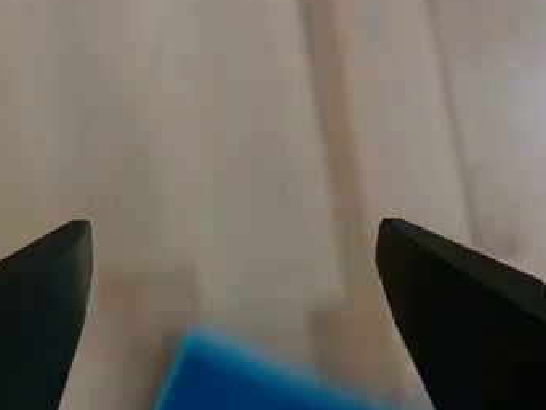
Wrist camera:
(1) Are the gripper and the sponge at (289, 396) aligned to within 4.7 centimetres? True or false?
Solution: False
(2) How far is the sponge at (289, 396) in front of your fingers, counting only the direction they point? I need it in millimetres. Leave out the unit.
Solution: 26
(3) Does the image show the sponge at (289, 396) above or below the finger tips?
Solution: Below
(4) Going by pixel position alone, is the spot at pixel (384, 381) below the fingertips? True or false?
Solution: True
